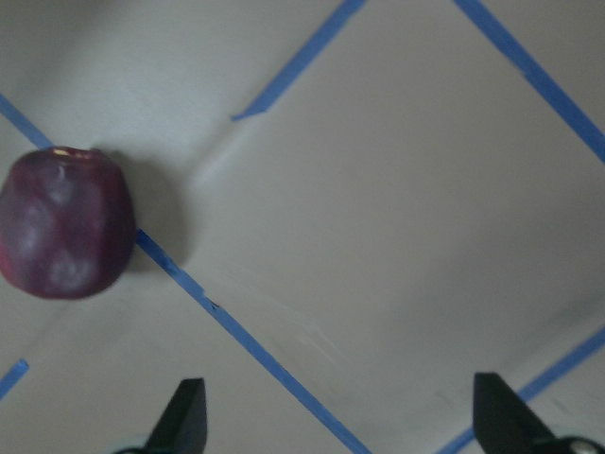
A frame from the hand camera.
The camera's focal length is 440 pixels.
Operator: Which is farther out, the spot at pixel (555, 183) or the spot at pixel (209, 340)?
Robot: The spot at pixel (209, 340).
Operator: Looking at this photo, what's the depth of the spot at pixel (260, 249)? Roughly is fine.
Robot: ~281 mm.
Operator: From the camera, how far is the spot at pixel (564, 345)? Roughly is fine.
Robot: ~269 mm.
Operator: What is the distance between the camera and the spot at pixel (43, 219)? Roughly is fine.
Robot: ~228 mm.
